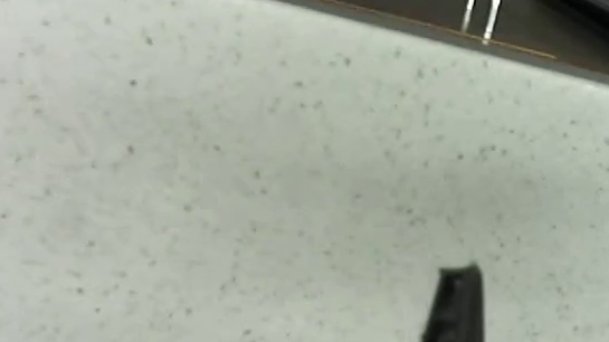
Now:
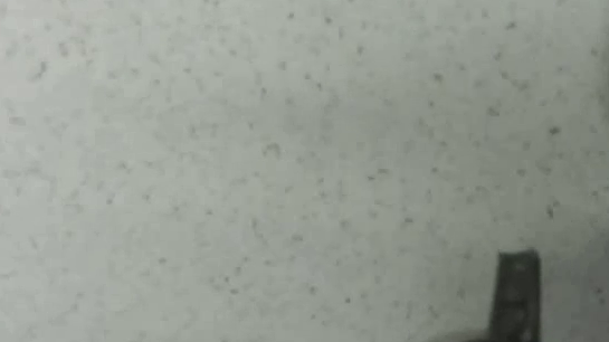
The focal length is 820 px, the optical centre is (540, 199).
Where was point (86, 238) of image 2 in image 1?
out of view
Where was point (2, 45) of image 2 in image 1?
out of view
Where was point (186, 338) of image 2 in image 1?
out of view
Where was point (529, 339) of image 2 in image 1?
on the gripper
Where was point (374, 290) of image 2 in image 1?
out of view
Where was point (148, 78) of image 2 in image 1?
out of view
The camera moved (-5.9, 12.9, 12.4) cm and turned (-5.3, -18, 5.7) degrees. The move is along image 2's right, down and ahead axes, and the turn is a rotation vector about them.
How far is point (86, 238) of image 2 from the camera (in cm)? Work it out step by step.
In image 1: out of view, so can't triangulate
Depth ≈ 24.5 cm
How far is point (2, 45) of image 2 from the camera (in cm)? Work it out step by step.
In image 1: out of view, so can't triangulate
Depth ≈ 22.1 cm
